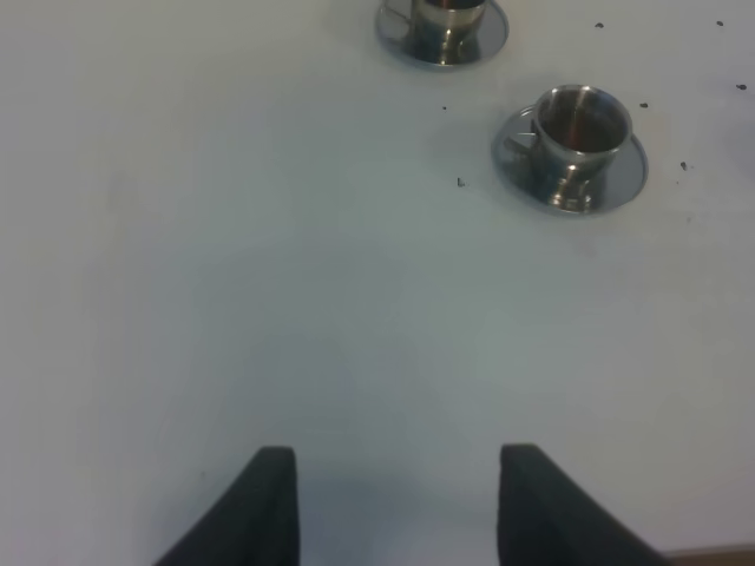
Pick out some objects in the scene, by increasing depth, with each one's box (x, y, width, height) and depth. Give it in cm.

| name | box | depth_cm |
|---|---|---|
| metal cup | [506, 85, 126, 126] | 43.5 |
| metal saucer | [492, 106, 157, 109] | 44.0 |
| metal cup | [408, 0, 80, 65] | 49.0 |
| metal saucer | [376, 0, 134, 70] | 51.2 |

